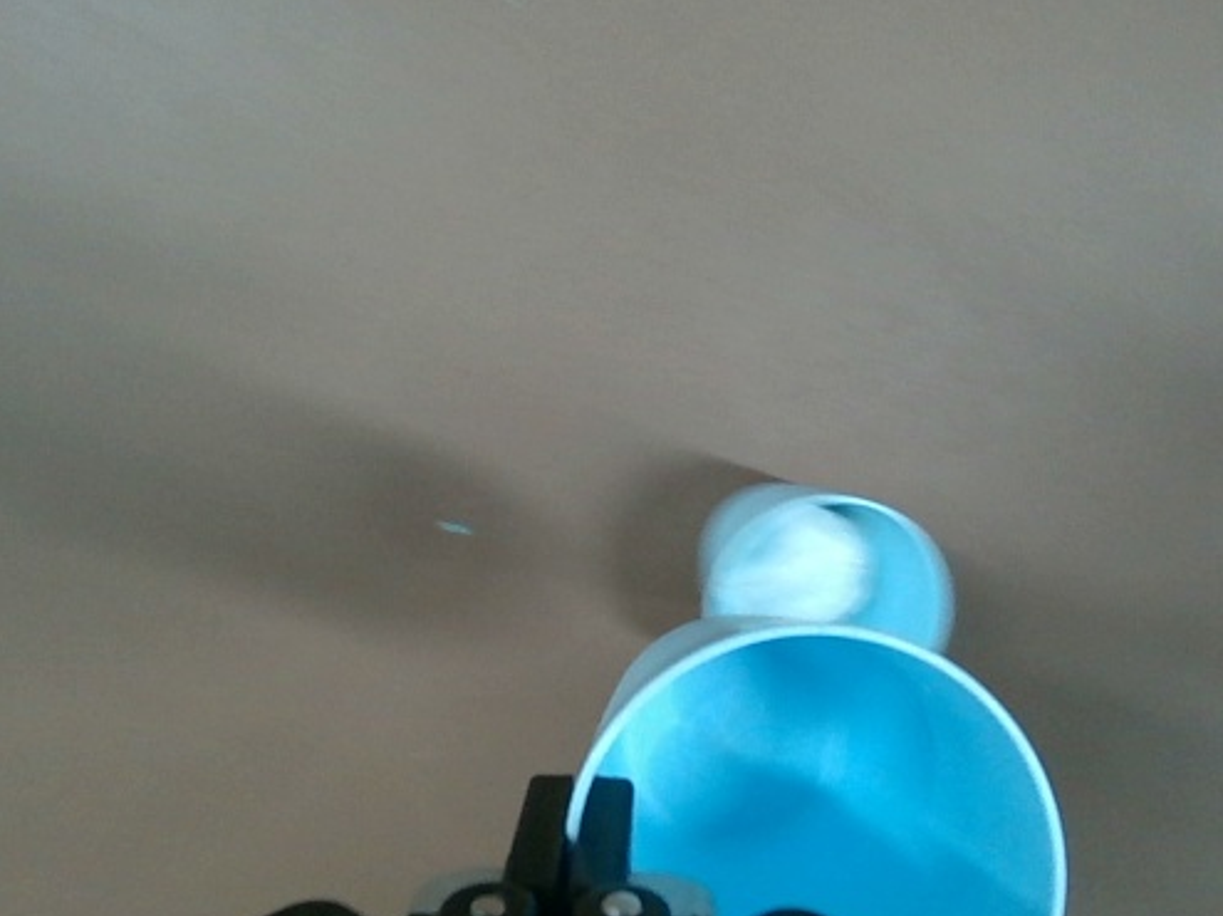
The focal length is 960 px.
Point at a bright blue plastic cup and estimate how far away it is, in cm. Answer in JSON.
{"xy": [833, 773], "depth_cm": 21.0}
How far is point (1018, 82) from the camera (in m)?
0.351
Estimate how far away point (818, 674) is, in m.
0.213
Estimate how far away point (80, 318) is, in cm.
34.5
